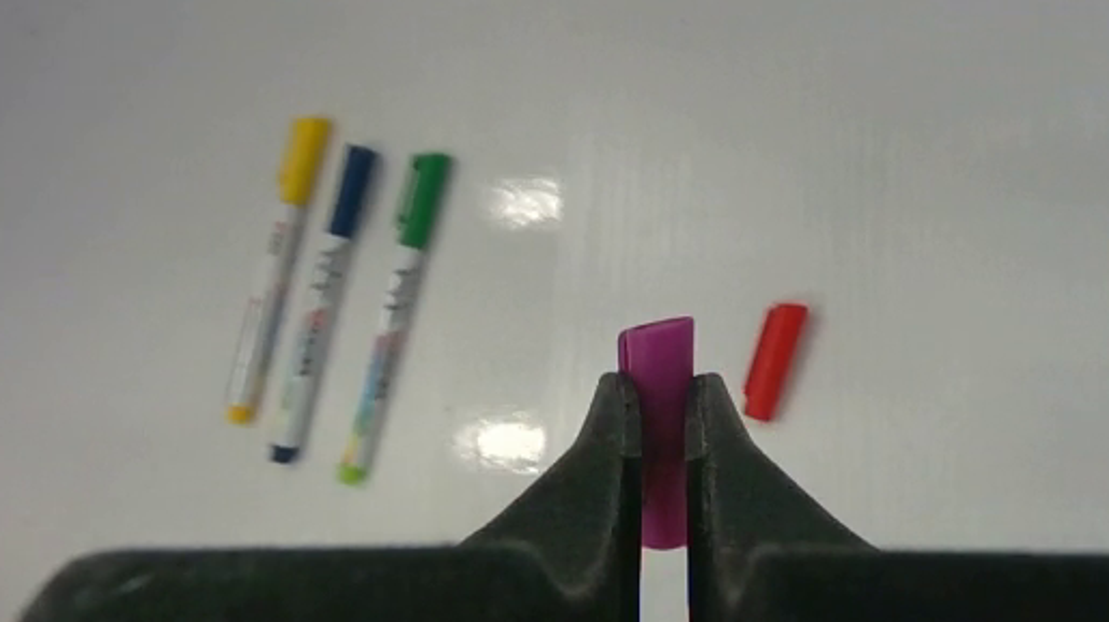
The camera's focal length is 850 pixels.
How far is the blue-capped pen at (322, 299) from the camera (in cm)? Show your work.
Physical size ~ 14.6 cm
Edge pixels: (281, 460), (362, 148)
Apparent size = sqrt((362 - 281)**2 + (460 - 148)**2) = 322 px
Depth = focal length * physical size / apparent size = 850 * 14.6 / 322 = 38.5 cm
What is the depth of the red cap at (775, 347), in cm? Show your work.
Physical size ~ 4.1 cm
Edge pixels: (753, 415), (790, 303)
Apparent size = sqrt((790 - 753)**2 + (415 - 303)**2) = 118 px
Depth = focal length * physical size / apparent size = 850 * 4.1 / 118 = 29.5 cm
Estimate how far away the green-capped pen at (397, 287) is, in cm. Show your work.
Physical size ~ 14.6 cm
Edge pixels: (346, 480), (433, 154)
Apparent size = sqrt((433 - 346)**2 + (480 - 154)**2) = 337 px
Depth = focal length * physical size / apparent size = 850 * 14.6 / 337 = 36.8 cm
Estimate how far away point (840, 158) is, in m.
0.307
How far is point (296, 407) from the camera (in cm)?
37.8
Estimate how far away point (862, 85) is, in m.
0.309
